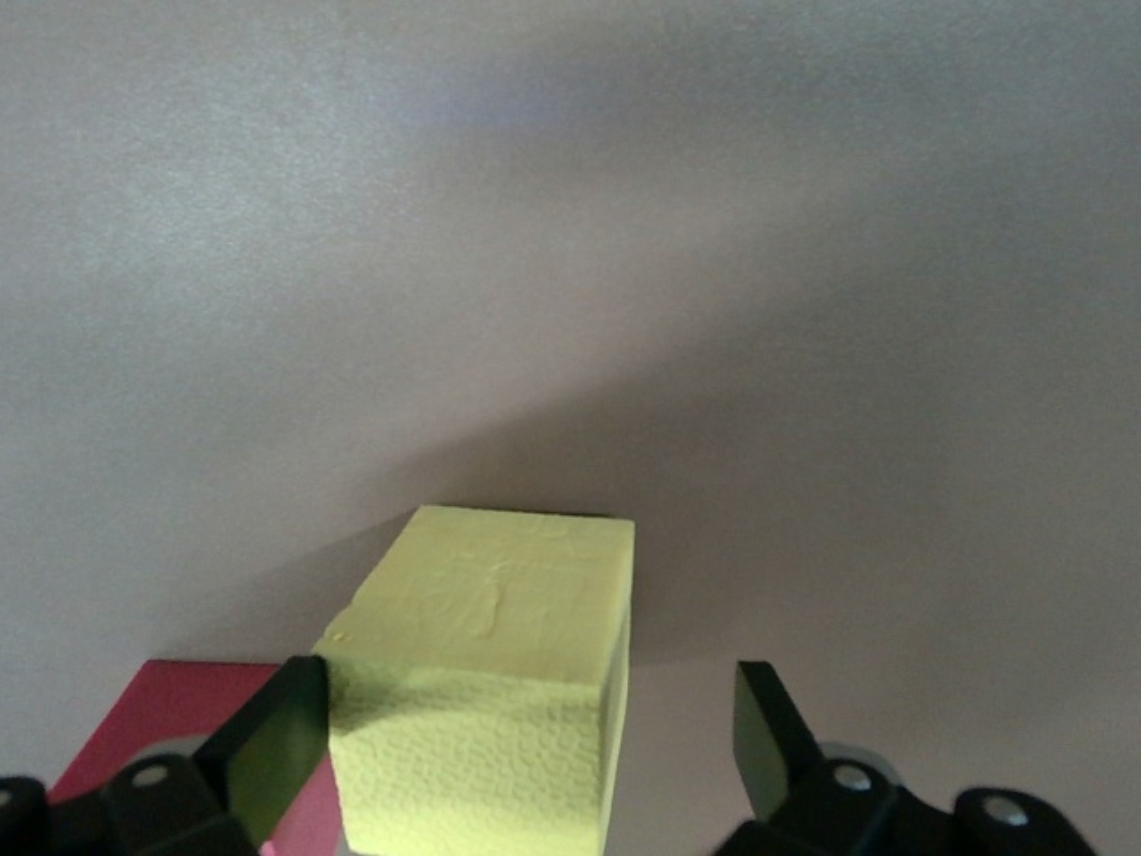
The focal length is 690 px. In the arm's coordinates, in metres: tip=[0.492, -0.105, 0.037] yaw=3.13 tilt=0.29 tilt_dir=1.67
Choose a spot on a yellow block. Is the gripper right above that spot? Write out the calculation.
Yellow block: at (476, 658)
Spot straight below the gripper: (532, 697)
Offset right in the image ≈ -0.010 m
Offset up in the image ≈ 0.023 m
Image right, in the arm's axes = (cos(yaw), sin(yaw)) = (cos(3.13), sin(3.13)) = (-1.000, 0.012)
Image up, in the arm's axes = (-sin(yaw), cos(yaw)) = (-0.012, -1.000)
Move = offset right · image right + offset up · image up = -0.010 · (-1.000, 0.012) + 0.023 · (-0.012, -1.000) = (0.010, -0.023) m
Goal = tip + move = (0.492, -0.105) + (0.010, -0.023) = (0.502, -0.128) m
Length of the move = √(0.010² + (-0.023)²) = 0.025 m
Lined up (within 0.02 m)? 0.025 ≥ 0.02, so no
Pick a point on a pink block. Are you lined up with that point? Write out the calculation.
Pink block: at (175, 699)
Spot straight below the gripper: (532, 697)
Offset right in the image ≈ -0.109 m
Offset up in the image ≈ -0.028 m
Image right, in the arm's axes = (cos(yaw), sin(yaw)) = (cos(3.13), sin(3.13)) = (-1.000, 0.012)
Image up, in the arm's axes = (-sin(yaw), cos(yaw)) = (-0.012, -1.000)
Move = offset right · image right + offset up · image up = -0.109 · (-1.000, 0.012) + (-0.028) · (-0.012, -1.000) = (0.109, 0.027) m
Goal = tip + move = (0.492, -0.105) + (0.109, 0.027) = (0.601, -0.078) m
Length of the move = √(0.109² + 0.027²) = 0.112 m
Lined up (within 0.02 m)? 0.112 ≥ 0.02, so no
